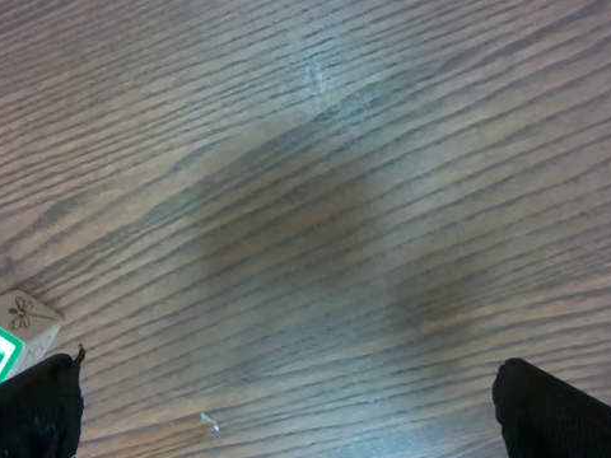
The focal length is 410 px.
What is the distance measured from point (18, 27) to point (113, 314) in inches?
5.72

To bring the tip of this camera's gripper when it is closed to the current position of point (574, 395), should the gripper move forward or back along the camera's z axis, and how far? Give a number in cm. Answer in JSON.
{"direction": "back", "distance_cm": 2.0}

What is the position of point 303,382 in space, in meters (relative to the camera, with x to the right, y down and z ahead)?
(-0.001, 0.080, 0.215)

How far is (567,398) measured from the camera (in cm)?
7.4

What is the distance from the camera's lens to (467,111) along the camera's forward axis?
0.191 meters

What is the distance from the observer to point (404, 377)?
21.4 centimetres

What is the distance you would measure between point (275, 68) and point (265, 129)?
0.028 meters

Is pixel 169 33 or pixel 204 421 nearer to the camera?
pixel 169 33

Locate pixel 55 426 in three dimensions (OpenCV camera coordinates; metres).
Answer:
(-0.052, 0.041, 0.084)

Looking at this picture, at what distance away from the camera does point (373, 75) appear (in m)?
0.189

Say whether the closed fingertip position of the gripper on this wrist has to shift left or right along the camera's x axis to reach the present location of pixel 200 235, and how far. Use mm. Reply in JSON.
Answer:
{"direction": "left", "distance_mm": 50}

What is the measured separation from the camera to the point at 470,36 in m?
0.186

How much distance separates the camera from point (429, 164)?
196mm

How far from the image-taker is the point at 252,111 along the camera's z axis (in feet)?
0.634

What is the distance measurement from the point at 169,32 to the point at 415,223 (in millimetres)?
146

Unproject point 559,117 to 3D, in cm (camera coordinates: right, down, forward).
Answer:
(11.7, -5.1, 19.1)

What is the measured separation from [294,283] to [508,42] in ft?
0.488

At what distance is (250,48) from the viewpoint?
0.188 metres

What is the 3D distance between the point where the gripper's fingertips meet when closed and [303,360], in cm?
12.3

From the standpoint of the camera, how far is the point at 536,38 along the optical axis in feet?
0.609

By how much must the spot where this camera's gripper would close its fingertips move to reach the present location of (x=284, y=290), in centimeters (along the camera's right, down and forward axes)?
(-0.9, -0.3, 11.2)

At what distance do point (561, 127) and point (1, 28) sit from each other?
0.266m

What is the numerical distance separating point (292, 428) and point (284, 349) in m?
0.045

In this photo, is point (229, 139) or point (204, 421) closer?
point (229, 139)
